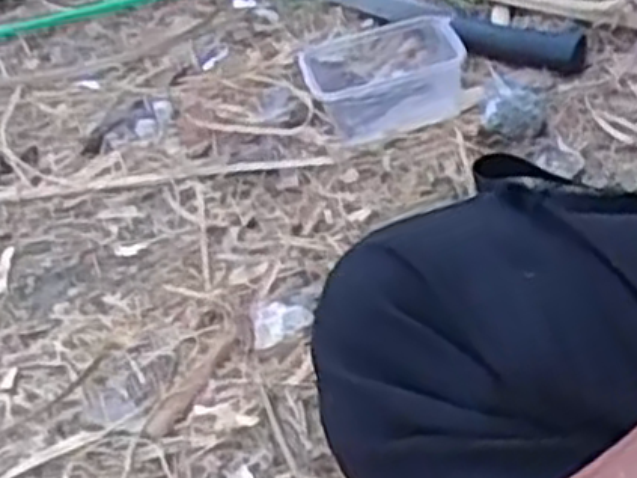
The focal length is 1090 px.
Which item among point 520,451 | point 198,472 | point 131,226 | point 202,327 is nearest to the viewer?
point 520,451

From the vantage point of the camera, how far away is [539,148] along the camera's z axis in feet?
2.256

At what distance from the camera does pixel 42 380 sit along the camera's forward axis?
0.617 m

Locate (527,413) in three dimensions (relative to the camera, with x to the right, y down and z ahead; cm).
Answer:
(7.9, 6.6, 40.7)

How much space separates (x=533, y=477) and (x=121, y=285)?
332mm

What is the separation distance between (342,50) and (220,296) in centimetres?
23.3

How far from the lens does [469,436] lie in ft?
1.364

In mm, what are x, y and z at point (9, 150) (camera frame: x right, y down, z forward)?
(-206, -61, 772)

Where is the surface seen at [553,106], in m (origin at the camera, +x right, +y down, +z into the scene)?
(0.157, -0.088, 0.712)

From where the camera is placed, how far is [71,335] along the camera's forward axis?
640 mm

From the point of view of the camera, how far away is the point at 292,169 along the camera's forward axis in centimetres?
71.7

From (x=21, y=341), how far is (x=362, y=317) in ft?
0.900

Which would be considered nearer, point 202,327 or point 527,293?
point 527,293

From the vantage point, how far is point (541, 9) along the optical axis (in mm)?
794

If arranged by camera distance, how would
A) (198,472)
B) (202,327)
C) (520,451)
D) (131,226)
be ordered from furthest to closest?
(131,226)
(202,327)
(198,472)
(520,451)

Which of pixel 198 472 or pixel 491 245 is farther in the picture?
pixel 198 472

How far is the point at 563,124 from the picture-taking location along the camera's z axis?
27.73 inches

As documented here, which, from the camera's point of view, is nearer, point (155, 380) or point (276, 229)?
point (155, 380)

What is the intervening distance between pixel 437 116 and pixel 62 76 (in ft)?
0.980

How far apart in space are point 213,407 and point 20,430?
0.326ft

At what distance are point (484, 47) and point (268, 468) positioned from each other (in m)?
0.359

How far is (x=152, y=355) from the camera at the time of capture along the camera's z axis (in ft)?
2.019

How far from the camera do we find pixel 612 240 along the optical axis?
0.437 m
